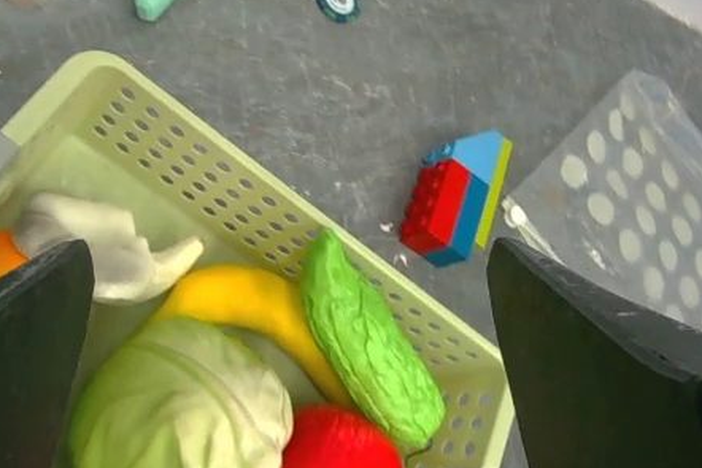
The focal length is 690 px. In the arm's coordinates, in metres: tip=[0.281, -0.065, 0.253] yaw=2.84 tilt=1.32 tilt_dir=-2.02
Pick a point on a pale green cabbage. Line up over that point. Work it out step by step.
Pale green cabbage: at (181, 413)
Going straight down, the gripper lands at: (56, 370)
Offset right in the image ≈ 0.032 m
Offset up in the image ≈ -0.023 m
Image right, in the arm's axes = (cos(yaw), sin(yaw)) = (cos(2.84), sin(2.84)) = (-0.955, 0.297)
Image up, in the arm's axes = (-sin(yaw), cos(yaw)) = (-0.297, -0.955)
Move = offset right * image right + offset up * image up = 0.032 * (-0.955, 0.297) + (-0.023) * (-0.297, -0.955) = (-0.024, 0.031) m
Goal = tip + move = (0.281, -0.065) + (-0.024, 0.031) = (0.257, -0.034) m
Distance to move = sqrt((-0.024)^2 + 0.031^2) = 0.039 m
Lined up already (within 0.02 m)? 0.039 >= 0.02, so no
